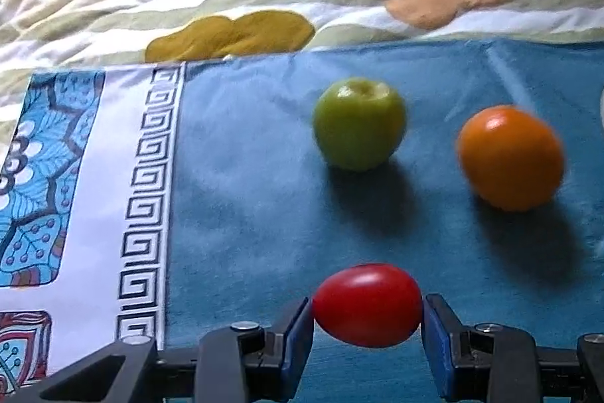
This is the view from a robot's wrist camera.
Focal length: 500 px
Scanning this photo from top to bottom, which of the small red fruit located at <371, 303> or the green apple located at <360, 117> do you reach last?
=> The small red fruit
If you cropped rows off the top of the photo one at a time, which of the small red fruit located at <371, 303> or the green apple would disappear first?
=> The green apple
